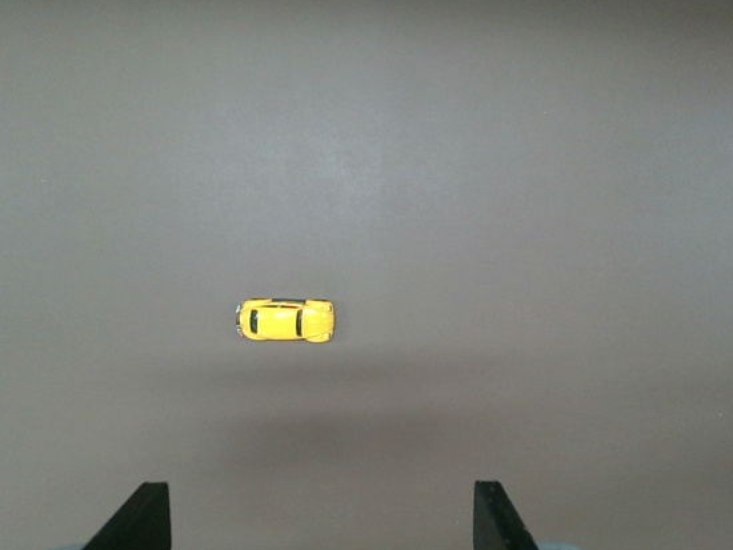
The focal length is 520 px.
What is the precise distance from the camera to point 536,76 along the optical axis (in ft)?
1.974

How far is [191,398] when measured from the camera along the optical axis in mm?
596

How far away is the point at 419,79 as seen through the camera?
23.39 inches

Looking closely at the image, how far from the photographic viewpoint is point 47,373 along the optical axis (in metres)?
0.585

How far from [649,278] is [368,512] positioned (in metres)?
0.439

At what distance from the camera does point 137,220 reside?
0.584 m

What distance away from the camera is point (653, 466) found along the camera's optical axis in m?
0.631

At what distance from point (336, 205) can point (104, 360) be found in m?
0.324

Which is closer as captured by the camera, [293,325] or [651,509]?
[293,325]

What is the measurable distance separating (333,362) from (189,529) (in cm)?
26.8

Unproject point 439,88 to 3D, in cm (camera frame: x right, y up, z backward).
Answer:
(8.2, 21.1, -59.6)

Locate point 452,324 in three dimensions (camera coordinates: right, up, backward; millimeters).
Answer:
(101, -59, -609)

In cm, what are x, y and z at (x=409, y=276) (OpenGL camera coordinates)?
(5.0, -0.2, -60.4)

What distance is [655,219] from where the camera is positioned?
0.617 m

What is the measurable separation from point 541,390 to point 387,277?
232 mm

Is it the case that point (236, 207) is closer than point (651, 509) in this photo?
Yes

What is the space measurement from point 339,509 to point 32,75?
60.9 centimetres

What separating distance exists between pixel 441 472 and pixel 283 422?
201 mm

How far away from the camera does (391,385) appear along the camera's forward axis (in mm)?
608

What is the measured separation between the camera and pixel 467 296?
609mm
